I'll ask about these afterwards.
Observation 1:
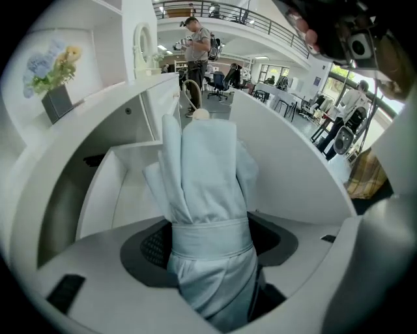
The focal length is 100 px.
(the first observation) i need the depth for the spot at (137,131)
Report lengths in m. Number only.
0.185
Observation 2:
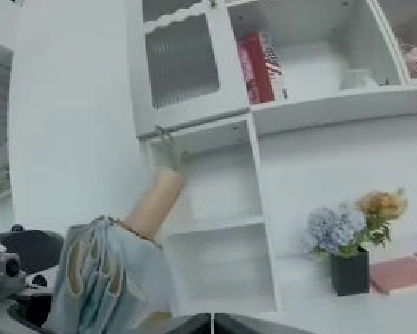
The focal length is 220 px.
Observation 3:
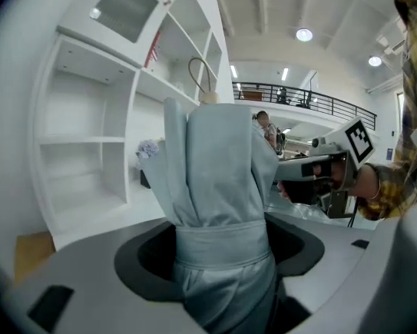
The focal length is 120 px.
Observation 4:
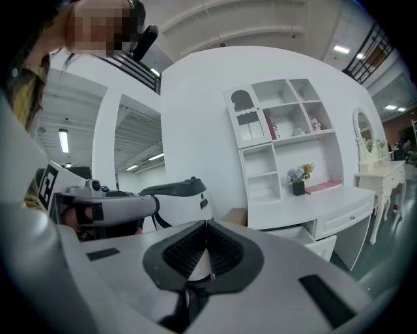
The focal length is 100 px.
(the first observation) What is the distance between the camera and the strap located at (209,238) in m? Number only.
0.065
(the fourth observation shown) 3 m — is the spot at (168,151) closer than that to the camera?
Yes.
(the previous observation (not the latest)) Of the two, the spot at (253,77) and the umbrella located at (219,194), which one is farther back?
spot at (253,77)
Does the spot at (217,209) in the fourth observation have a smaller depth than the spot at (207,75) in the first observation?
Yes.
